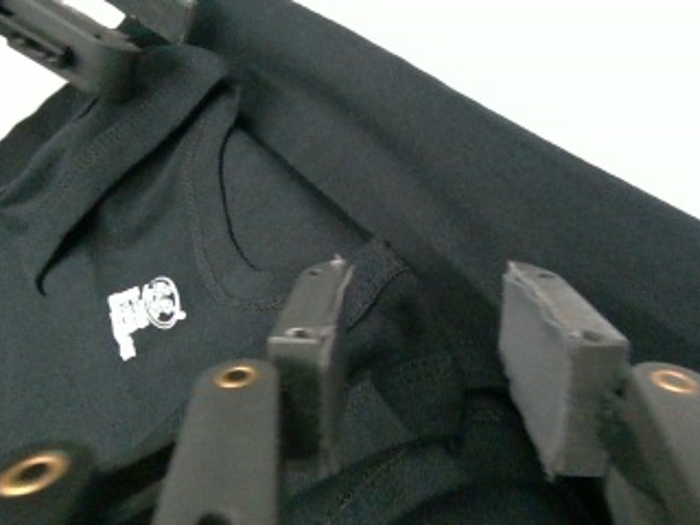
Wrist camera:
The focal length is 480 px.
Can you tell how far the surface at x=672, y=119 is from the camera (cm)?

14.4 centimetres.

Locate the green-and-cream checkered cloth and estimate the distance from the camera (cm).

Not in this picture.

What's the difference between how far the surface at x=407, y=27 is and how far the surface at x=292, y=230 is from the camera (cm)?

3.7 centimetres.

